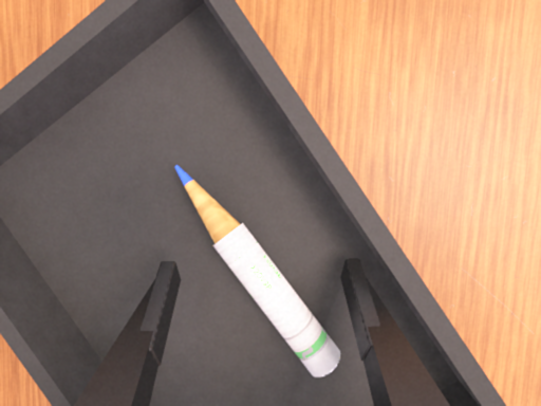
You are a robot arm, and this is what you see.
1. Give me the range from the camera to the tray near 136,214. Report lengths in m. Return JSON.
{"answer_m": 0.145}
2. Roughly how far is point 112,117 from the tray near 136,214 in the actual scene, in m? Return JSON.
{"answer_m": 0.047}
3. What distance separates the marker near 264,282 from the camera, in m? Return JSON.
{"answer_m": 0.126}
4. how far away is point 41,174 from the camera in this shot
Report lengths in m. Return JSON.
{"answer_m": 0.147}
